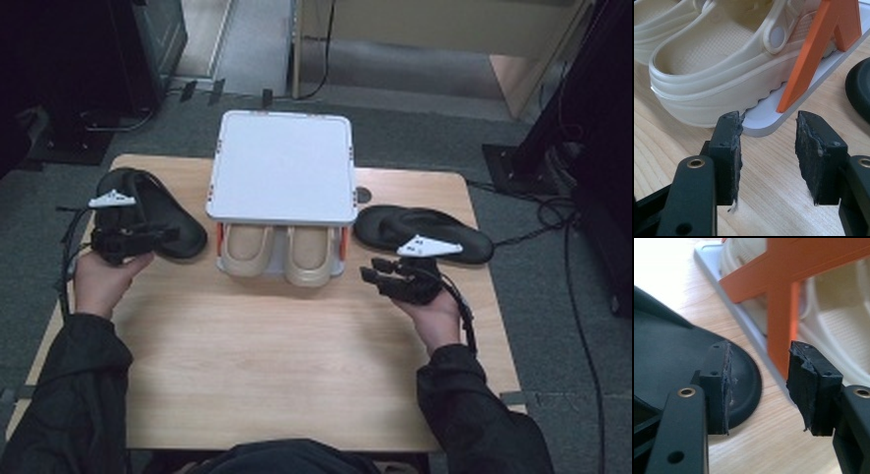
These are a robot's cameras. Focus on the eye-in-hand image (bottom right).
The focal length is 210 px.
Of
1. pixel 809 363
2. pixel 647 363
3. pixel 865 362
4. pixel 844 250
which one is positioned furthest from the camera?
pixel 865 362

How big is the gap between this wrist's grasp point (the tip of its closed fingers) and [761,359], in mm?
108

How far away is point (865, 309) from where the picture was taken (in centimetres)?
21.3

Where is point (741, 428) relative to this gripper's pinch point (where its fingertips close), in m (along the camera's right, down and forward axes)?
(-0.012, 0.057, 0.062)

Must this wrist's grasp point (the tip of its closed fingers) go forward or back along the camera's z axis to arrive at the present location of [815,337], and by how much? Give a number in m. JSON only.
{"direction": "forward", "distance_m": 0.066}

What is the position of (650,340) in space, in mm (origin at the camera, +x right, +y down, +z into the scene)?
(-81, -12, 165)

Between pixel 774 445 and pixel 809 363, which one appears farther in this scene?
pixel 774 445

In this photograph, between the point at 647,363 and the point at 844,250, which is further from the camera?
the point at 647,363

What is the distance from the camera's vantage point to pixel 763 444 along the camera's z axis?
173 millimetres

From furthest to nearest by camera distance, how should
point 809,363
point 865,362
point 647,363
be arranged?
point 865,362 > point 647,363 > point 809,363

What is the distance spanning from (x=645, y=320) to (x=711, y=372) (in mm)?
122

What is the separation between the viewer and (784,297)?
0.17m

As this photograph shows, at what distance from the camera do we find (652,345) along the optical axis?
163 mm

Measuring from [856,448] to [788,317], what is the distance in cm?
11.9

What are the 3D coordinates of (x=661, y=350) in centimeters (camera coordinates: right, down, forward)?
(-7.1, -0.4, 16.3)

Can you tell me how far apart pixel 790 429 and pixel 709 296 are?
0.554 feet

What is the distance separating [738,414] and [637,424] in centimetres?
6.8

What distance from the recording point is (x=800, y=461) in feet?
0.58

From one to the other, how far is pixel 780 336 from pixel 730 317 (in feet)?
0.25

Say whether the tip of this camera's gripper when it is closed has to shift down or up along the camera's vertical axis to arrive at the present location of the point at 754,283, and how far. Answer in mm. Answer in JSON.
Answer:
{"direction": "up", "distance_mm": 68}

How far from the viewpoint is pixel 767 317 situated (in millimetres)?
193

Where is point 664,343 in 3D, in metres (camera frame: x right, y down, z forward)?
(-0.071, -0.010, 0.167)

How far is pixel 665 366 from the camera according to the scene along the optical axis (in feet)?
0.51

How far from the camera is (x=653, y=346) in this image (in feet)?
0.53

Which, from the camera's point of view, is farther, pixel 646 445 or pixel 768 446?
pixel 768 446

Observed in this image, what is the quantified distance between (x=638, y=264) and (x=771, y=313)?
0.17 meters

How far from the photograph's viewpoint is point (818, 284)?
232 millimetres
